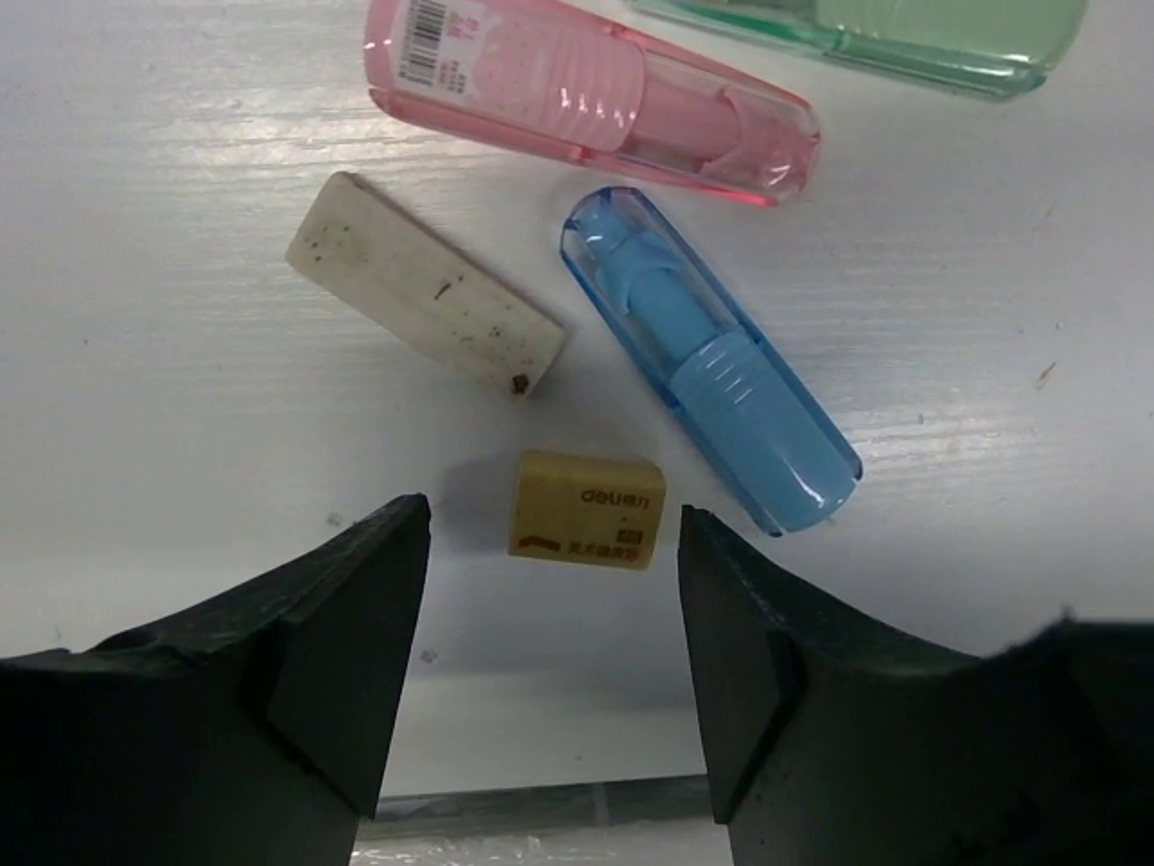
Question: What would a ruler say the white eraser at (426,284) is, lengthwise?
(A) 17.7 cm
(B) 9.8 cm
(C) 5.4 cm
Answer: (C)

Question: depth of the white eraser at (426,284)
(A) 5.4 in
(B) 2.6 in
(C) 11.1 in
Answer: (A)

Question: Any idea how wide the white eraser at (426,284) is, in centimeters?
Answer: 2.1 cm.

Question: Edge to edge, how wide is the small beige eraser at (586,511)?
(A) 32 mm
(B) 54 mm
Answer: (A)

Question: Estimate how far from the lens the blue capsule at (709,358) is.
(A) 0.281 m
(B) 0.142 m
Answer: (B)

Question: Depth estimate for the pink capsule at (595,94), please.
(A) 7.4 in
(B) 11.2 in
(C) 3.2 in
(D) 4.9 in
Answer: (D)

